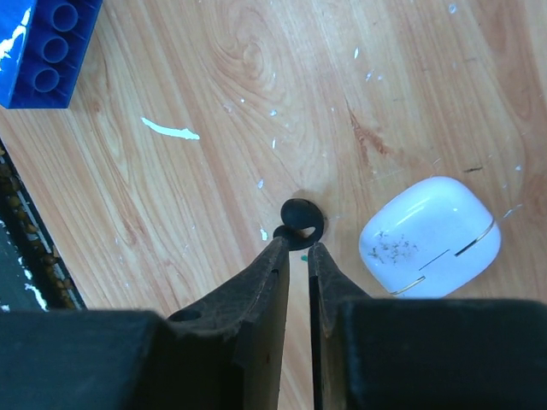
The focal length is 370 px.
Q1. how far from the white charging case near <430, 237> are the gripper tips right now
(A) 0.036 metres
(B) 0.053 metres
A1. B

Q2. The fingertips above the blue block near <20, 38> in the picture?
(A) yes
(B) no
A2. B

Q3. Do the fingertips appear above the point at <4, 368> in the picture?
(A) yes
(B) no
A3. A

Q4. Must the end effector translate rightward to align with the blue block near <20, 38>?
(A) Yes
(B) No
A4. B

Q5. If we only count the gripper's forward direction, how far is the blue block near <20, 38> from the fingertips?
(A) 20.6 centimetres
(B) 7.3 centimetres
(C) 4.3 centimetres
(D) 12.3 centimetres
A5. B

